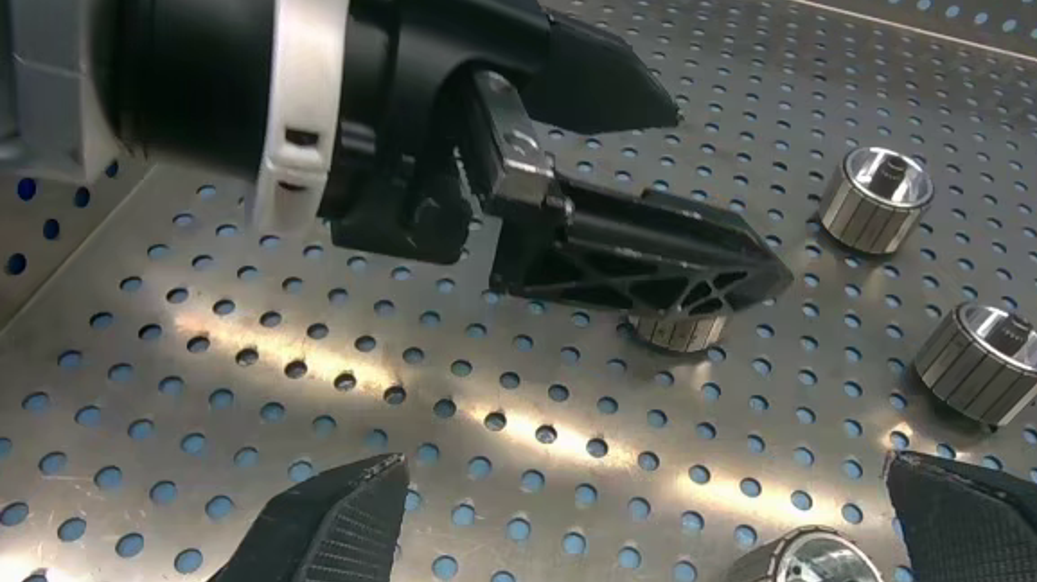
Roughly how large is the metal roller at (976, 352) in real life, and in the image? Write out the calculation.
True size ≈ 3.7 cm
Edges: (943, 319), (1027, 403)
Size in the image = √((1027 − 943)² + (403 − 319)²) = 119 px
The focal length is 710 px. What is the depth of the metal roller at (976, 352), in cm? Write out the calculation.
Depth = focal length × true size / size in the image = 710 × 3.7 / 119 = 22.1 cm
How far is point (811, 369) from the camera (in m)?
0.244
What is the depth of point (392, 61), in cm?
13.0
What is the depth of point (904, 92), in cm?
35.2
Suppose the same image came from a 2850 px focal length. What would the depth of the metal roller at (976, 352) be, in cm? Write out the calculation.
Depth = focal length × true size / size in the image = 2850 × 3.7 / 119 = 88.6 cm
